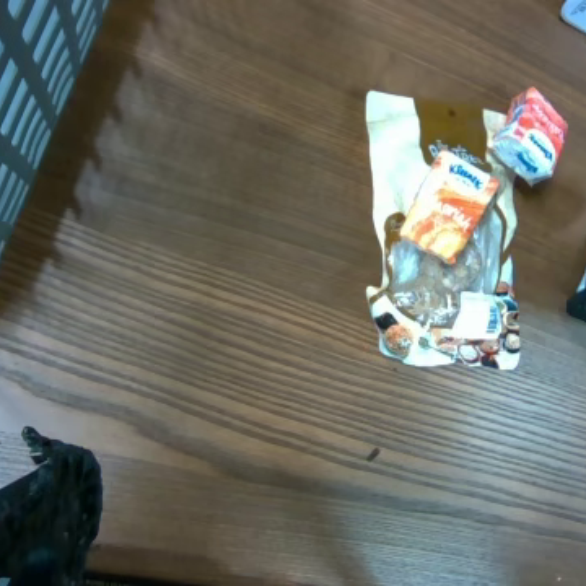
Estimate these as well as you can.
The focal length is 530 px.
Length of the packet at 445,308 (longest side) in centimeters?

22.4 cm

